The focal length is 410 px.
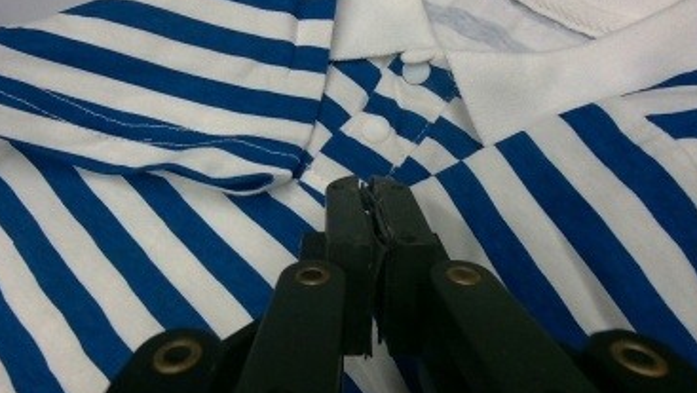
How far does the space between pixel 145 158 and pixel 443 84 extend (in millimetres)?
99

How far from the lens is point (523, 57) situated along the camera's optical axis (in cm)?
13.0

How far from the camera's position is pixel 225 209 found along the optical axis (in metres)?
0.125

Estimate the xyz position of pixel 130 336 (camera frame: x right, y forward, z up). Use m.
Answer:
(-0.061, 0.113, -0.039)

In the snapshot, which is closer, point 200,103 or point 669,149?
point 669,149

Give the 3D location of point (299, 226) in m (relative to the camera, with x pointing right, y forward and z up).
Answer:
(-0.014, 0.120, -0.009)

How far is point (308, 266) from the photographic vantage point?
2.84 inches

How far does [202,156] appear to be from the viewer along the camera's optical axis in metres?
0.123

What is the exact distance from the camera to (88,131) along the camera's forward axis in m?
0.131

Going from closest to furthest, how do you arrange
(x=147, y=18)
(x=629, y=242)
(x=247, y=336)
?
(x=247, y=336)
(x=629, y=242)
(x=147, y=18)

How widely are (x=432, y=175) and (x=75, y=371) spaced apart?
11.5cm

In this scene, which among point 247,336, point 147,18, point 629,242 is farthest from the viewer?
point 147,18

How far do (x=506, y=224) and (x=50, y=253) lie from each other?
0.447 ft

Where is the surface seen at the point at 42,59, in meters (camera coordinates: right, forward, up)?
(-0.099, 0.128, 0.044)

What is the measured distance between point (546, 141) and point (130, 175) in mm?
129

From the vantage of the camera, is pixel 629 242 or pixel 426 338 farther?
pixel 629 242

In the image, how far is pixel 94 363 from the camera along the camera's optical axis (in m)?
0.111

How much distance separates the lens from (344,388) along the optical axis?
4.15 inches

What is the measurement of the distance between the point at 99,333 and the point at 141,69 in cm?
8.4

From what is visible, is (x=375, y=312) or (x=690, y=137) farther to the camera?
(x=690, y=137)

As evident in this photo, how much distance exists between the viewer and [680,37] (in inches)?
4.99

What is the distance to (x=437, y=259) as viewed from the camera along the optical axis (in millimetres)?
77

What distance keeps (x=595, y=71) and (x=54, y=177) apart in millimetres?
177
